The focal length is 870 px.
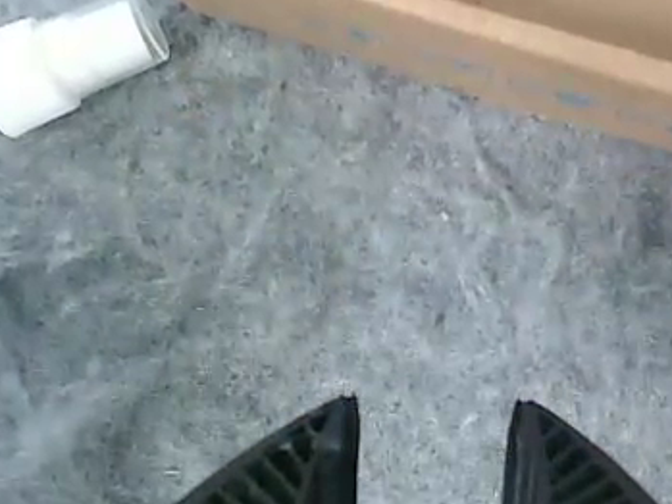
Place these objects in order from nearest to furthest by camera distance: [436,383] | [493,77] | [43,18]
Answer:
[493,77], [436,383], [43,18]

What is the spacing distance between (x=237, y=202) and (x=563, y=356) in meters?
0.088

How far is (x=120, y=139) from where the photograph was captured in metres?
0.227

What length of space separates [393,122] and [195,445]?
92 millimetres

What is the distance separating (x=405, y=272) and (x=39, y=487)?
0.340ft

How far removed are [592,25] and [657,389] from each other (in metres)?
0.086

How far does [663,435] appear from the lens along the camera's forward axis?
0.191m

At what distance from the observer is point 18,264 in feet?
0.749

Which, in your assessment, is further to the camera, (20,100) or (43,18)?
(43,18)

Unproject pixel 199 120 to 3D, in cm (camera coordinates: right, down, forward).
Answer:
(-3.4, -3.3, 22.4)

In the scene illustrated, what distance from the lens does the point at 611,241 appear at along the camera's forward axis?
0.650 ft

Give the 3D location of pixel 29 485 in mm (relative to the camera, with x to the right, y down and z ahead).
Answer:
(-74, 57, 221)

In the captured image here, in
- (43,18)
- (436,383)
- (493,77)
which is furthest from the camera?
(43,18)

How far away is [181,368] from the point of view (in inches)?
8.51

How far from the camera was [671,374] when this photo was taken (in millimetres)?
192

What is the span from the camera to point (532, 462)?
11.5cm

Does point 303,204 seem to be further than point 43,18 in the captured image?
No

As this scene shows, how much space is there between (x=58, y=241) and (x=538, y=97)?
123 mm

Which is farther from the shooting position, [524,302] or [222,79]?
[222,79]

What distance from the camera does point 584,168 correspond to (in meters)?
0.202

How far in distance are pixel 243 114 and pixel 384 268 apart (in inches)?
2.07

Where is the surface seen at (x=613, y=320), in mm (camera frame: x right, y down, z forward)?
(64, 16, 196)

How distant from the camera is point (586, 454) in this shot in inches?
4.56
